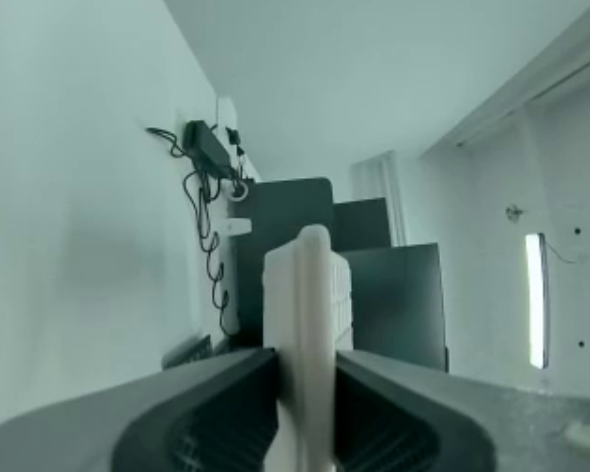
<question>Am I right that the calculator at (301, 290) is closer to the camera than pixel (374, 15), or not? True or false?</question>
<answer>true</answer>
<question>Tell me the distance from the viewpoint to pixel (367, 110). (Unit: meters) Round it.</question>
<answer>1.83 meters</answer>
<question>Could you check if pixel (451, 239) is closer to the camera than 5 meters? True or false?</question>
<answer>true</answer>
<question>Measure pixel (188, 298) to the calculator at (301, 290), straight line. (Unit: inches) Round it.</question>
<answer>13 inches</answer>
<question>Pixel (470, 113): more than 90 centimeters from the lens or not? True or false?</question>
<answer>true</answer>
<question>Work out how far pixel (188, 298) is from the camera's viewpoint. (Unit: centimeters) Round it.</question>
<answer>40 centimeters</answer>
